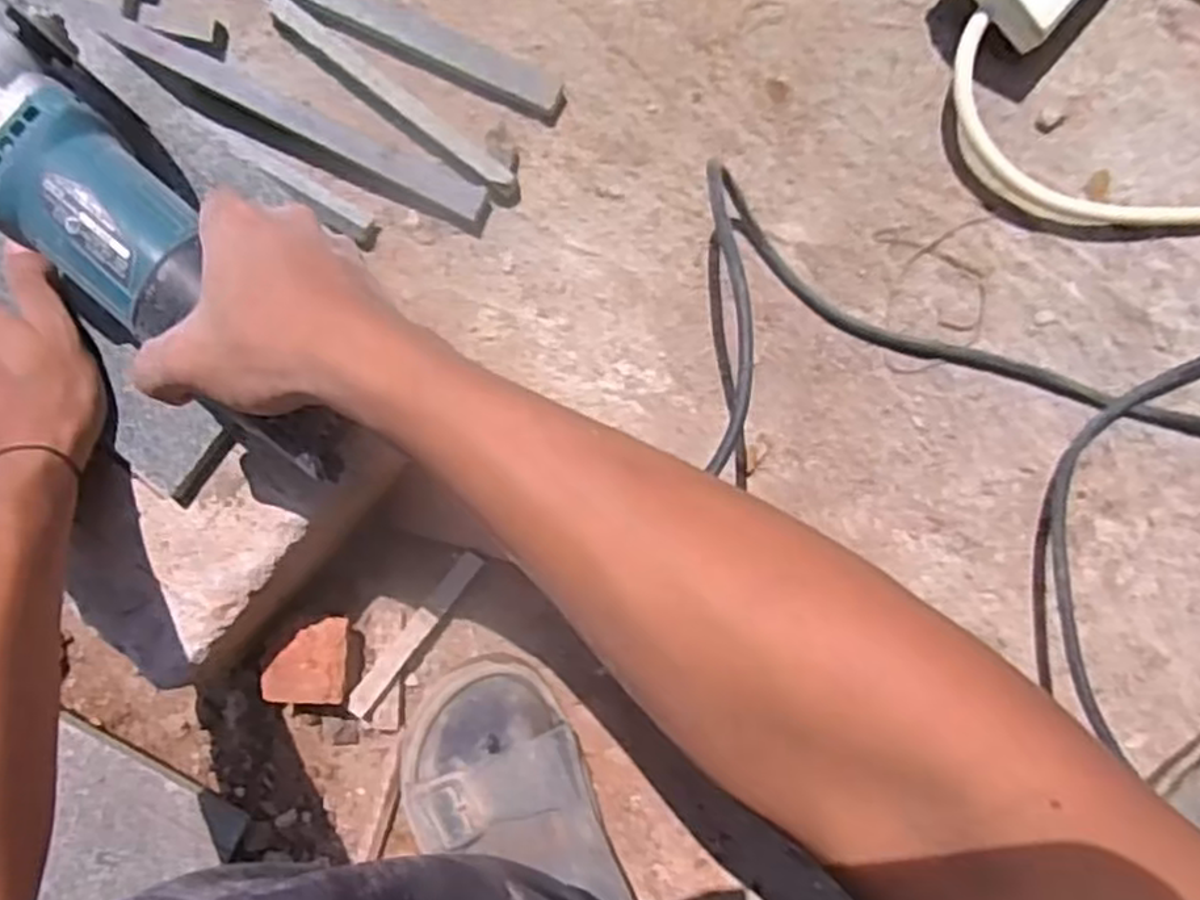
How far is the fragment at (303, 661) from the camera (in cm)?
54.2
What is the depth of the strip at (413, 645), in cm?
53.9
